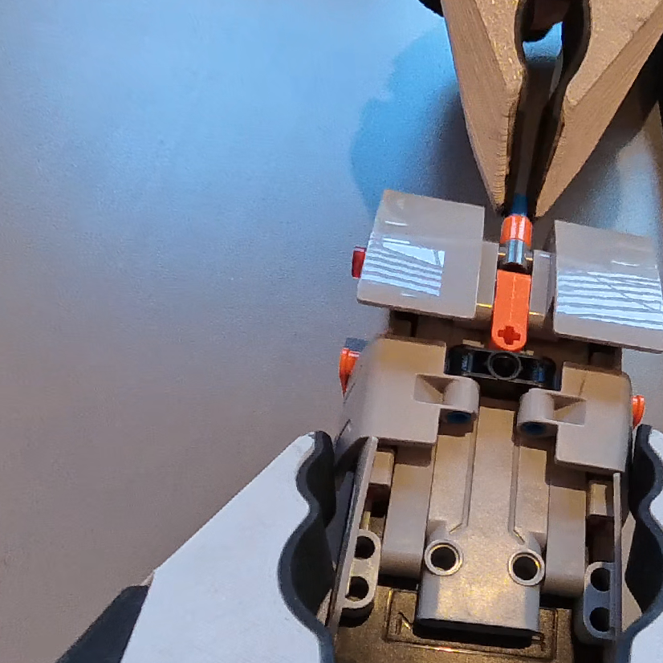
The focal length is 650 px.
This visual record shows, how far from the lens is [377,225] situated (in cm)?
15.2

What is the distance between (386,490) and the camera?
125mm

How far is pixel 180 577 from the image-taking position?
0.309 ft

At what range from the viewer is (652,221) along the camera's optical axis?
224 millimetres

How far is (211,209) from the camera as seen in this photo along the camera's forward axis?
23.1cm

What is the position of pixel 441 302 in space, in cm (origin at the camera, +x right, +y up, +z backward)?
(2.4, 0.5, -13.7)

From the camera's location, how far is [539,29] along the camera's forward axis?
24.1 centimetres

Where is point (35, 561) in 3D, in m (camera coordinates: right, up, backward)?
(-0.067, -0.055, -0.163)

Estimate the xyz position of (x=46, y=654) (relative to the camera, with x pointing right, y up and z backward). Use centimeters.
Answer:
(-6.2, -7.2, -14.9)

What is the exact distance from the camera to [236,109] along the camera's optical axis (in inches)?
10.21

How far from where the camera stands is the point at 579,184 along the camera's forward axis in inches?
9.29

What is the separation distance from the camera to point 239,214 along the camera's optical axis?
0.753ft
